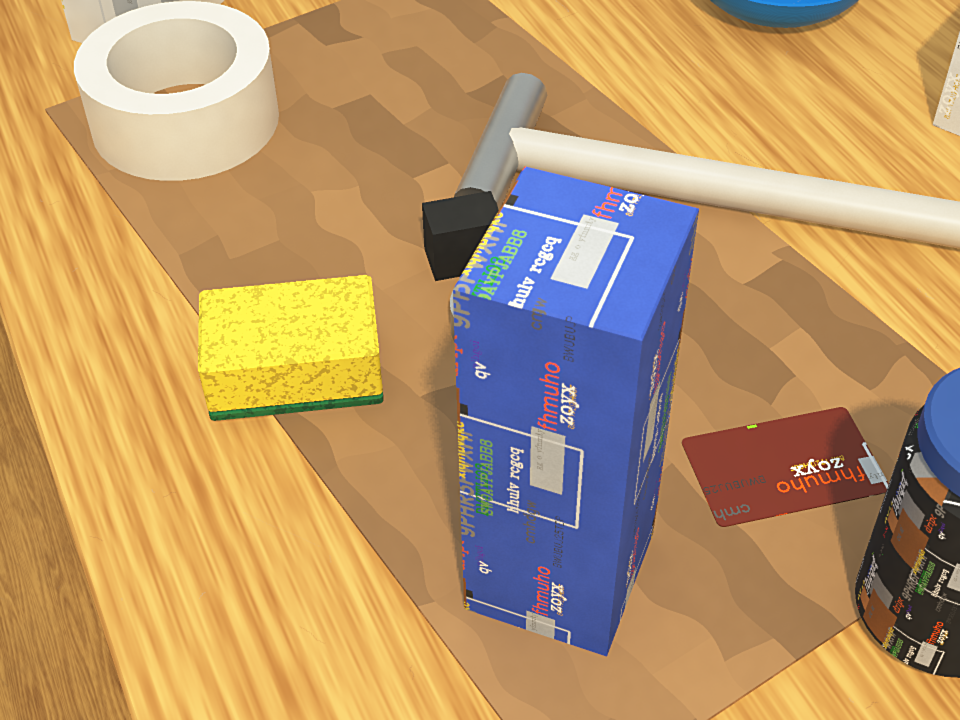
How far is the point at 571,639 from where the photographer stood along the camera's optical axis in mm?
580

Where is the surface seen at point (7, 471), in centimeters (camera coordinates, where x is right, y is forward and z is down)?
(-56.0, 161.4, 13.2)

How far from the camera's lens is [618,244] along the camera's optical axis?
0.465m

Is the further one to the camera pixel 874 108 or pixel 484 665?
pixel 874 108

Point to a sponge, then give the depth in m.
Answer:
[289, 348], 0.651 m

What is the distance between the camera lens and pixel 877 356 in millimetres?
696

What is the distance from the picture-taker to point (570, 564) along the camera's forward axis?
54.0cm

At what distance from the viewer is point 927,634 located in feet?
1.801

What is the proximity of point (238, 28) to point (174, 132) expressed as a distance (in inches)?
3.48

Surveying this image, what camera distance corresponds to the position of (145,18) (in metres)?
0.825

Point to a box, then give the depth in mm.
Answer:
[566,400], 470 mm

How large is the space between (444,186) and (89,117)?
211 millimetres

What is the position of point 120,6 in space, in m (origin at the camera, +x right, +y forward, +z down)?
(-0.225, 0.853, -0.222)

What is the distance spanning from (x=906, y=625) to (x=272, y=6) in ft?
1.957

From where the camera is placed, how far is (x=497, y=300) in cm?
44.8

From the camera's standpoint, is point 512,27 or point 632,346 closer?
point 632,346

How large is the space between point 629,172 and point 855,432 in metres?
0.202

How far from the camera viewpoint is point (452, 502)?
636 millimetres

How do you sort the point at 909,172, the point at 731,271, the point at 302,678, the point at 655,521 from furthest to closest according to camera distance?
the point at 909,172
the point at 731,271
the point at 655,521
the point at 302,678
